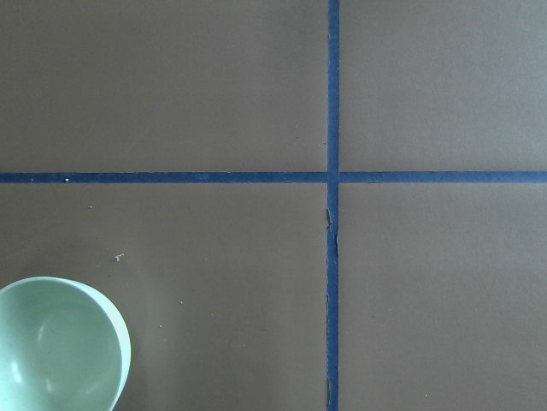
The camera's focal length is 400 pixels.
[request] What depth would a depth sensor at the camera report for the spot at pixel [130, 55]? A rough figure will do. Reply in plain English.
[reply] The spot at pixel [130, 55] sits about 376 millimeters away.
[request] Camera-to-spot at pixel [347, 69] range? A rough figure will do. Reply in plain English.
[reply] Estimated at 362 millimeters.
[request] How far does the camera sit from the spot at pixel [270, 162]? A rough figure will do. Reply in plain English.
[reply] 363 millimeters from the camera.
[request] Is the spot at pixel [397, 157] less than 200 millimeters from the camera? Yes or no?
[reply] No
[request] Quick sanity check: the spot at pixel [151, 354] more than 100 millimeters out from the camera? Yes or no?
[reply] Yes
[request] From where this photo was taken, how far away is the spot at pixel [360, 195]? A rough figure will do. Reply in plain English.
[reply] Depth: 356 millimeters.
[request] please estimate depth for the spot at pixel [314, 144]
A rough figure will do. Reply in plain English.
[reply] That's 361 millimeters.
